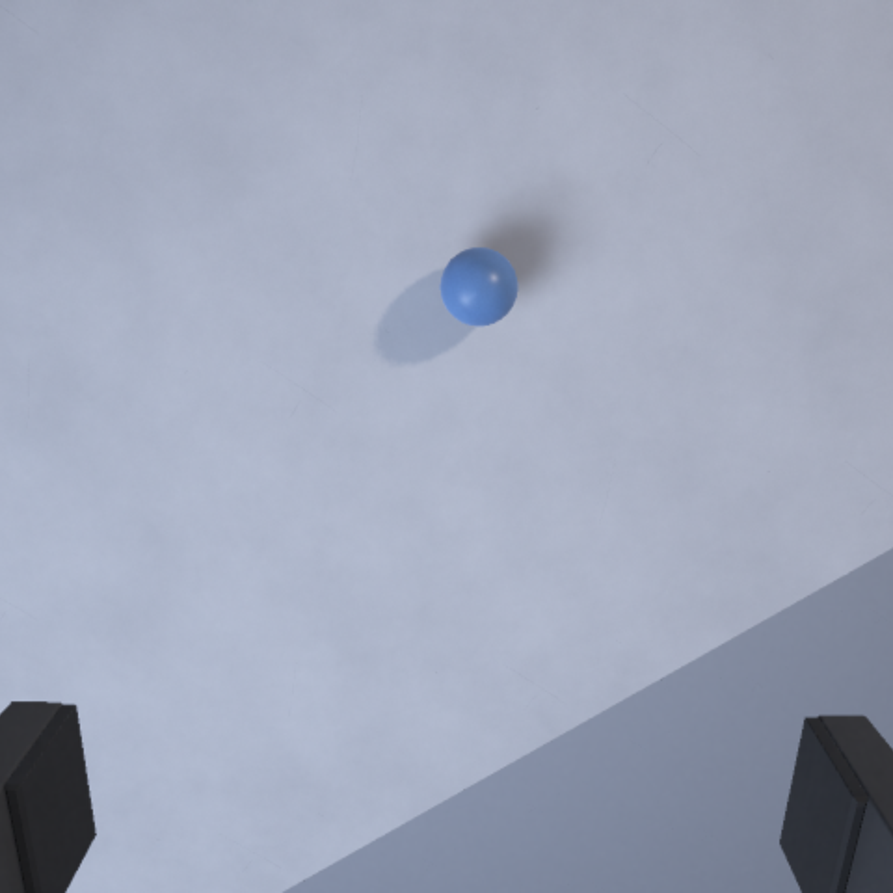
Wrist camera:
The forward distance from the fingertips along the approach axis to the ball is 274mm.
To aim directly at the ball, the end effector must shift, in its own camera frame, up.
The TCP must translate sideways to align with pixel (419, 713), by 24mm to the left.
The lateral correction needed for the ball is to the right.
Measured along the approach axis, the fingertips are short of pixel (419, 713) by 307mm.
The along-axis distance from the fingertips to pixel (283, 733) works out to 310mm.
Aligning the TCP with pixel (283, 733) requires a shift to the left.
